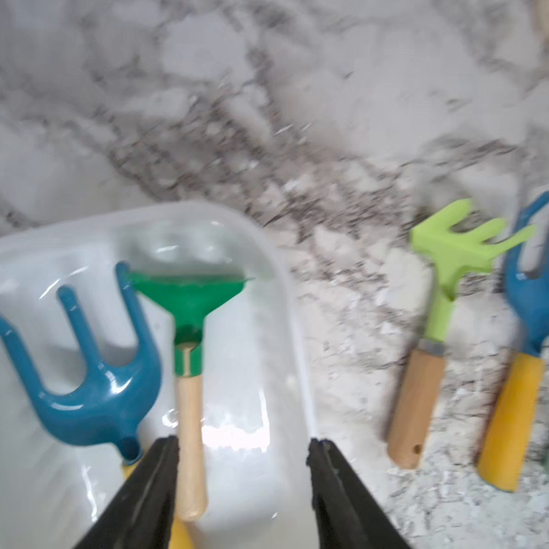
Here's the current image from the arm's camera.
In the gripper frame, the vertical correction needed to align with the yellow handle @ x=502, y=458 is 139 millimetres down.
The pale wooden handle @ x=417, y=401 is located 182 millimetres from the end effector's fingertips.
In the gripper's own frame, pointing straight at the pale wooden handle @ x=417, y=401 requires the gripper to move down.
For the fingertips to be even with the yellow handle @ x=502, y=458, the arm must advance 93 millimetres.
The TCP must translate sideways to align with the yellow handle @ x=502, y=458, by 204 millimetres to the right.
